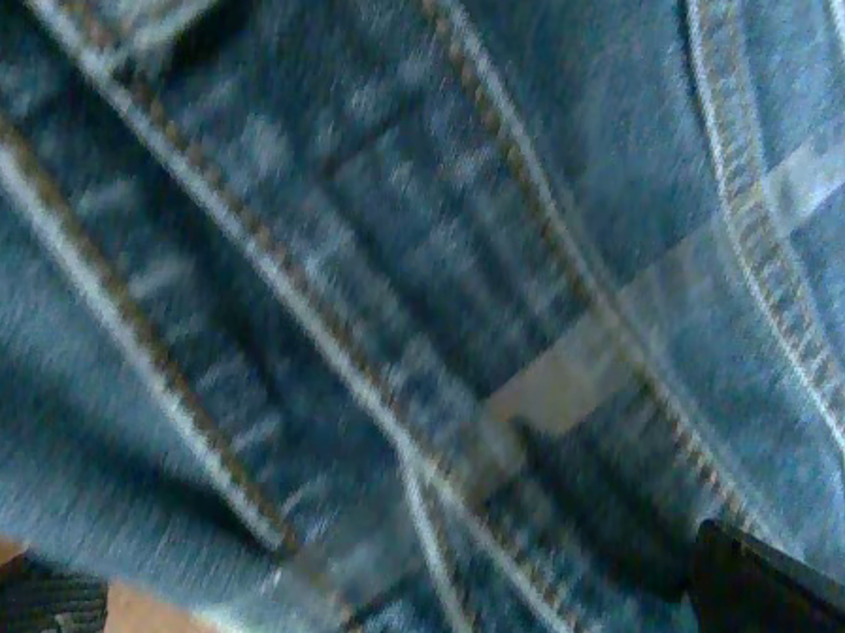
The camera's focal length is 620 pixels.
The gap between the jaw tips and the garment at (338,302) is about 4cm.
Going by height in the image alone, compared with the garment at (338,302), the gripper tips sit lower.
